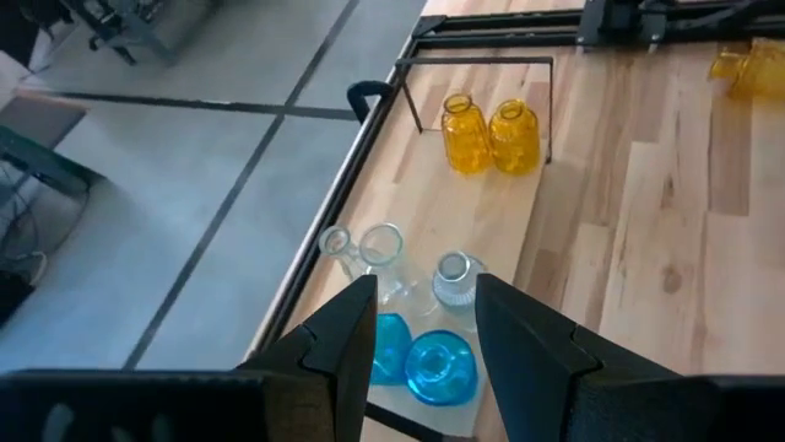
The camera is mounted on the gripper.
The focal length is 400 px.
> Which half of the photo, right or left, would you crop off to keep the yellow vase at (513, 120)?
Left.
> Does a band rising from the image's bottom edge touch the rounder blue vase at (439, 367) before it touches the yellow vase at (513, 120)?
Yes.
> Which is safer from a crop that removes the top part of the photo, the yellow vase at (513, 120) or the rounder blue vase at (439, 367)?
The rounder blue vase.
